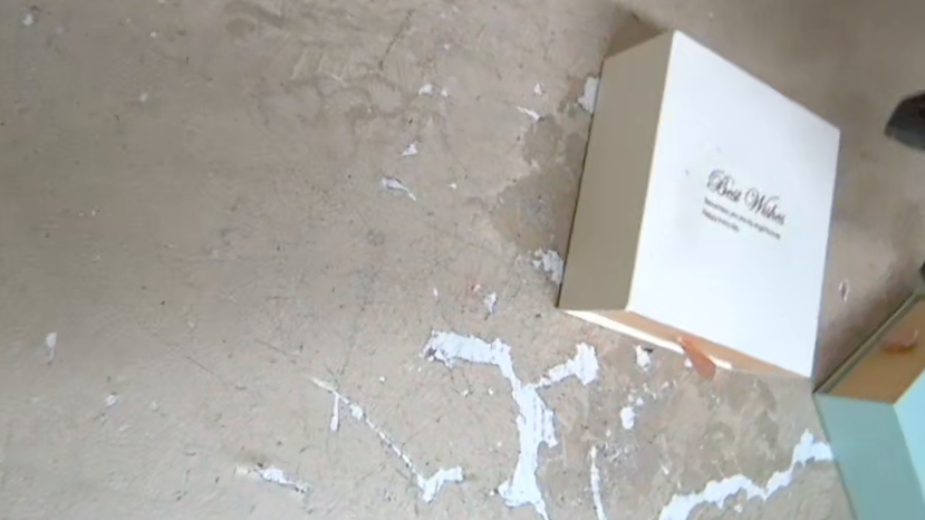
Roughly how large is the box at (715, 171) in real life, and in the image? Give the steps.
Physical size ≈ 9.0 cm
Opposite edges: (685, 333), (736, 67)
Size in the image = √((736 - 685)² + (333 - 67)²) = 271 px
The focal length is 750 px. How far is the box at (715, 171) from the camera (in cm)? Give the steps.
Distance from the camera = focal length · physical size / size in the image = 750 · 9.0 / 271 = 24.9 cm
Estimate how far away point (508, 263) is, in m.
0.256
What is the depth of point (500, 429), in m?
0.250
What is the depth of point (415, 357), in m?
0.237
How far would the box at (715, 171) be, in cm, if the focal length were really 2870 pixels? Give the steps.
Distance from the camera = focal length · physical size / size in the image = 2870 · 9.0 / 271 = 95.3 cm
